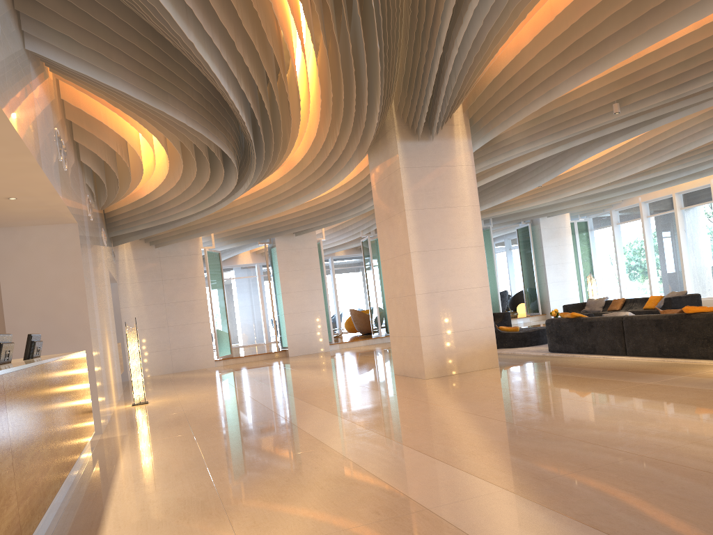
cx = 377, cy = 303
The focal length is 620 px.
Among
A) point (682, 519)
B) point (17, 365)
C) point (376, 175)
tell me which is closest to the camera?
point (682, 519)

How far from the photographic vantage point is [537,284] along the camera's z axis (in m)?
21.4

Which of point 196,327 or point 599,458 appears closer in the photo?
point 599,458

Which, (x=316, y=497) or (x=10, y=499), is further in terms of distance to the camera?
(x=316, y=497)

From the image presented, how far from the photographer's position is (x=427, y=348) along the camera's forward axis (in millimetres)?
9072

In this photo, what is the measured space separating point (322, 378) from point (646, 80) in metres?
6.84

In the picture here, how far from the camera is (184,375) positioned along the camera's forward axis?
15.7m

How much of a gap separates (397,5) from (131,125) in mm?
4943

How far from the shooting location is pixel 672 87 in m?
8.43

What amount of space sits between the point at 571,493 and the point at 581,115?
24.8ft

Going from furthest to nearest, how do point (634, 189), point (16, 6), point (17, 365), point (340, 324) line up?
point (340, 324)
point (634, 189)
point (16, 6)
point (17, 365)

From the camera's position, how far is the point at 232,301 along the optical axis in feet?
82.3

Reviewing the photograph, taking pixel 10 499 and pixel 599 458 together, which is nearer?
pixel 10 499

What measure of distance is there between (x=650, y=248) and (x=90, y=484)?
754 inches

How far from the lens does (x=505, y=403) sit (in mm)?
6308

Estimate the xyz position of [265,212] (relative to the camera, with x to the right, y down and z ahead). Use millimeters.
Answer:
(-2549, -2066, 14019)

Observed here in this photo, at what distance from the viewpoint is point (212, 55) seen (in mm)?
5776

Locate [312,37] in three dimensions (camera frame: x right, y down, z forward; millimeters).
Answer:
(-692, -2835, 6586)

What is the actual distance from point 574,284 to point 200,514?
19.6 m

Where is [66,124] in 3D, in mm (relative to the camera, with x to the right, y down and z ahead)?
(-3845, -2207, 7625)

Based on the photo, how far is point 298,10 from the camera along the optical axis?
6800mm

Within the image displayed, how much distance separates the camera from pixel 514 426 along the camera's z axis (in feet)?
17.0

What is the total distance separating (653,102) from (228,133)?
19.5 ft
